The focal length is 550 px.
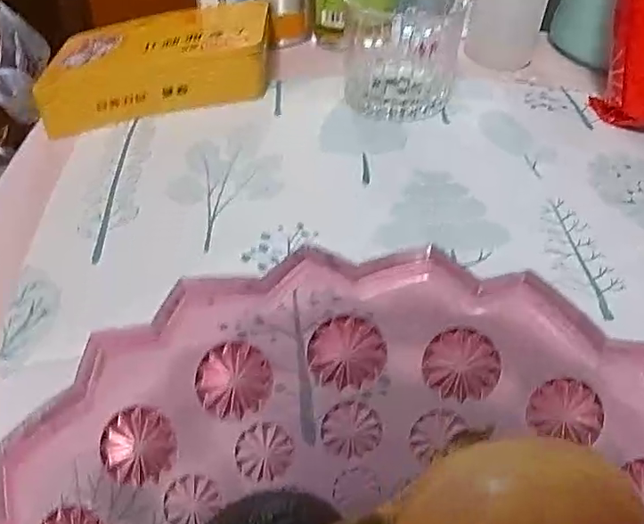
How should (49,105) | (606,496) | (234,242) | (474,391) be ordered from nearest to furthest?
(606,496)
(474,391)
(234,242)
(49,105)

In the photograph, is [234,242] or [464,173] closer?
[234,242]

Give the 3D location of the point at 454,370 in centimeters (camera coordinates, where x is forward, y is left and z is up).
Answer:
(19.6, -4.9, -4.0)

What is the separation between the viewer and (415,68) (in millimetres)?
359

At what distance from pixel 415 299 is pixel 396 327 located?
12 mm

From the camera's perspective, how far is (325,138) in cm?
36.9

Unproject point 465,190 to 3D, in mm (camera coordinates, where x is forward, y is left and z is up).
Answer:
(330, -85, 46)

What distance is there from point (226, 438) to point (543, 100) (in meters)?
0.363

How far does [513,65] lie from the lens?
443 millimetres

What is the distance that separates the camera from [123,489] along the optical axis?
17.5 cm

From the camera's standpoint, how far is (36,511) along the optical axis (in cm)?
15.5

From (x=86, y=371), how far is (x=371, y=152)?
0.771 feet

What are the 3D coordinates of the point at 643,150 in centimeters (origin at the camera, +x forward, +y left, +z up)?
(37.2, -24.0, 10.2)

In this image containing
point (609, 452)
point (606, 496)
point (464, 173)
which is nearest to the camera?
point (606, 496)

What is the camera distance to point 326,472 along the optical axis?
0.198 meters

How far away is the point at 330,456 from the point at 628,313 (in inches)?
7.14

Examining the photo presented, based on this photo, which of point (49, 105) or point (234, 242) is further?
point (49, 105)

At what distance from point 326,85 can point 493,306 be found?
0.286 m

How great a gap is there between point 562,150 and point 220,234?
239mm

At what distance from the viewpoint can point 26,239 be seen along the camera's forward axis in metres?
0.328

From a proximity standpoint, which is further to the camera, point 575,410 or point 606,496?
point 575,410

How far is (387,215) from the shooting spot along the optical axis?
1.033 feet

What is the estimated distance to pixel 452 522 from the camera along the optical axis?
0.305 ft
